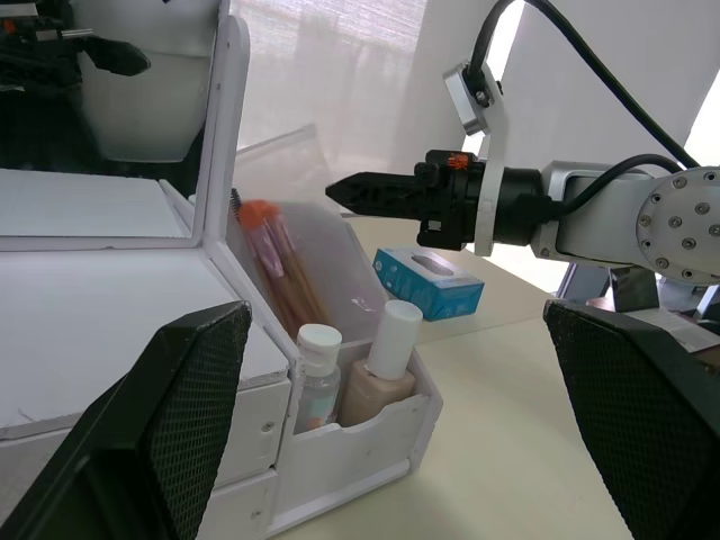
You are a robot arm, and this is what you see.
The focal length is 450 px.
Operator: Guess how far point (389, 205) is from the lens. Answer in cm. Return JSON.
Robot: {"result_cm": 29.7}
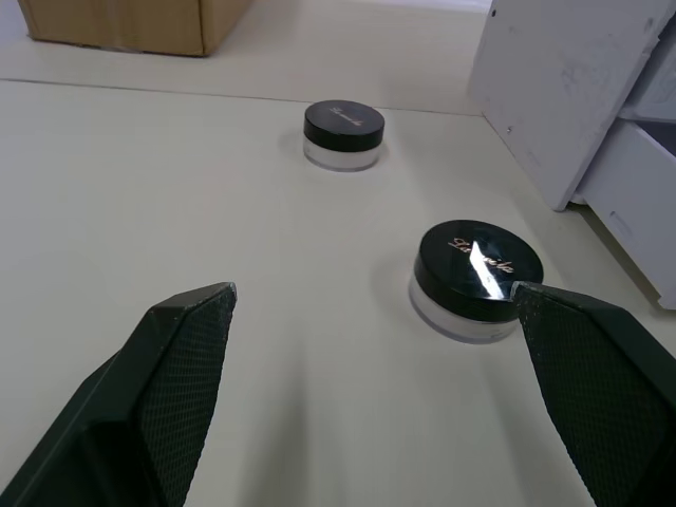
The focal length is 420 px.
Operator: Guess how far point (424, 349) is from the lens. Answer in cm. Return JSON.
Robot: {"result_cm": 17.0}
